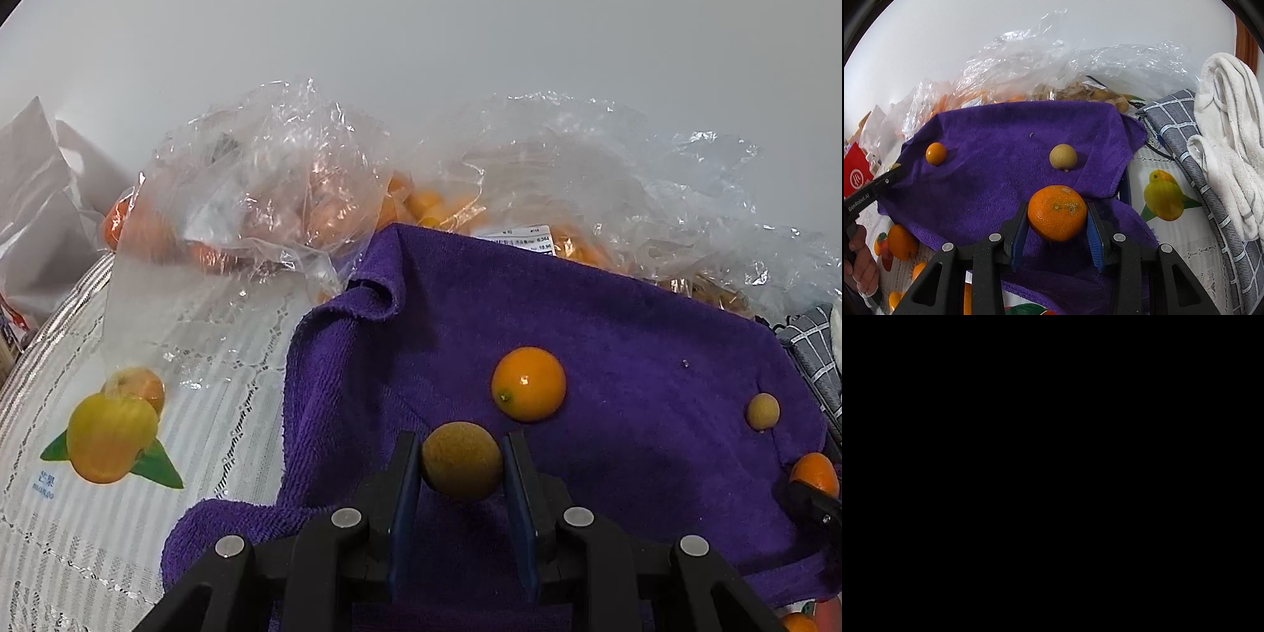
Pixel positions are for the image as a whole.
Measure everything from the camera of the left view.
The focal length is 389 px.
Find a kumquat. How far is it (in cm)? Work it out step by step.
Pixel: (528, 384)
Edge pixels: (490, 385), (566, 385)
Span in the image = 566 - 490 = 76 px
Physical span ≈ 3.4 cm
Distance = focal length * physical span / span in the image = 389 * 3.4 / 76 = 17.4 cm
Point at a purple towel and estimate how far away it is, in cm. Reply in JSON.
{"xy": [625, 318], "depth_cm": 24.9}
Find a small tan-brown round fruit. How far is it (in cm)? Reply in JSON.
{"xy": [461, 460], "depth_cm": 10.9}
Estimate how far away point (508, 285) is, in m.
0.234
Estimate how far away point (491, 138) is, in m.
0.255
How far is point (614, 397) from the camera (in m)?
0.204
